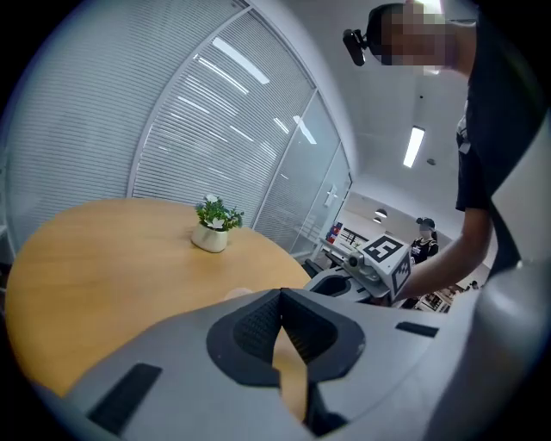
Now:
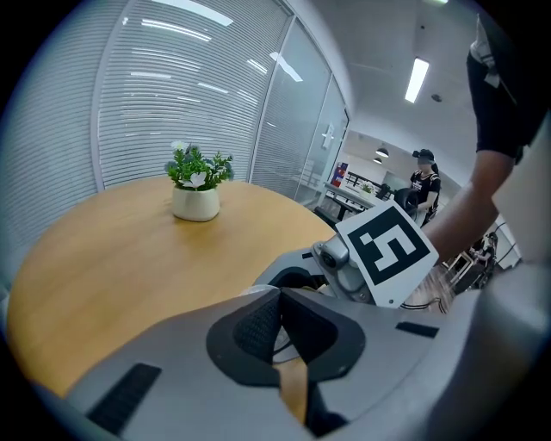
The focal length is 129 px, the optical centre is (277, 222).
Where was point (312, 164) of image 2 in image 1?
[314, 218]
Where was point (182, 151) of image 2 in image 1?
[211, 200]
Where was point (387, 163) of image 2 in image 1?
[386, 223]
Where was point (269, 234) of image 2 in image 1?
[259, 274]
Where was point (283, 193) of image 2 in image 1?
[282, 241]
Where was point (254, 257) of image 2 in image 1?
[244, 287]
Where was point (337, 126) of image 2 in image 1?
[340, 187]
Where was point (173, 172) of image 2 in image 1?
[201, 213]
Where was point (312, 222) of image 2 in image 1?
[298, 273]
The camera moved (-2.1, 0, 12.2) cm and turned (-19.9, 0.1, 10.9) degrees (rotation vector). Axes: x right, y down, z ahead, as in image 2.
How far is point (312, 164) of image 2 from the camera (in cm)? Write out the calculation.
In image 1: (314, 218)
Lens distortion: small
With the camera's turn undone = (314, 218) rotated by (19.9, -0.1, -10.9) degrees = (311, 163)
Parallax in x = 311 - 312 = -1 px, too small to triangulate
Depth by eye ≈ 213.9 cm
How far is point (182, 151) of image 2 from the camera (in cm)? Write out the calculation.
In image 1: (211, 200)
Lens distortion: too large to triangulate
Depth by eye ≈ 21.7 cm
